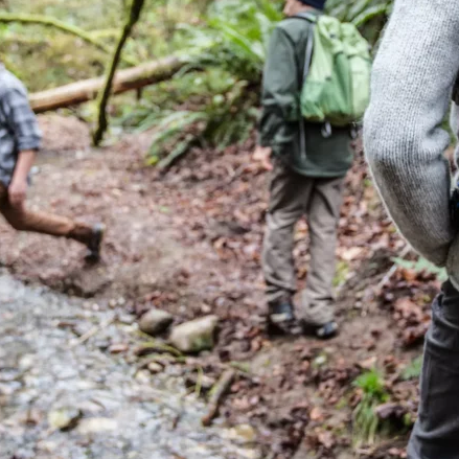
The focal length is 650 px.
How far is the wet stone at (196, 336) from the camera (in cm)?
474.6
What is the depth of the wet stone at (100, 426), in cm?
377.0
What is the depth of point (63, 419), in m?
3.789
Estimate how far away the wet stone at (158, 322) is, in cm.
496.5
